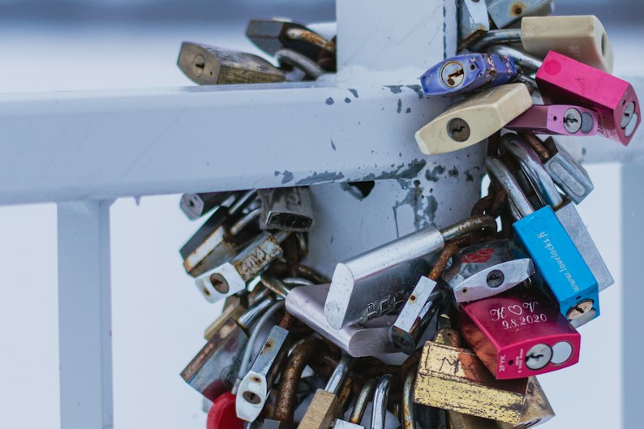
Operator: Checking: how far is the blue padlock at pixel 548,248 from my camera right now?
Robot: 26.9 in.
Operator: Please tell me the depth of the silver padlock at pixel 389,272 as seen from the camera.
Robot: 26.6 in.
Operator: Is the pink padlock at pixel 518,335 more distant from the camera than 64 in? True or false?
Robot: False.
Operator: what is distance between the blue padlock at pixel 548,248 and point 531,280
Robot: 0.9 in.
Operator: From the camera, how far is the cream colored padlock at pixel 473,119?
Robot: 26.3 in.
Operator: How far away does point 276,44 sit from the point where this was shot?
Robot: 30.6 in.
